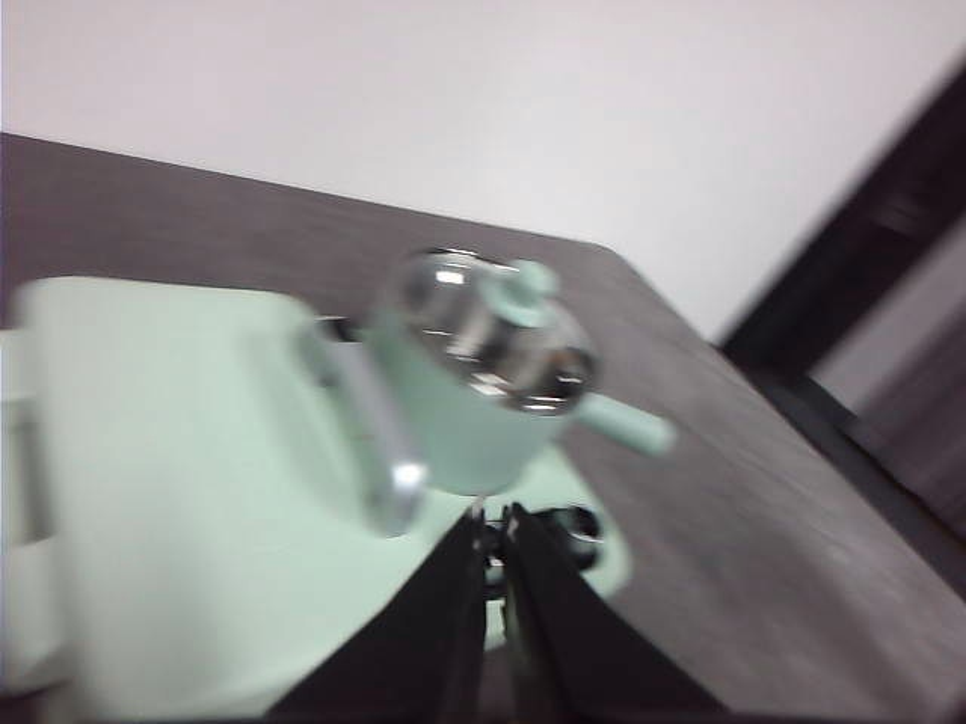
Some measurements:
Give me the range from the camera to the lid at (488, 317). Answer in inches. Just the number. 17.6
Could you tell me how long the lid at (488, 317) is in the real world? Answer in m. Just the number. 0.151
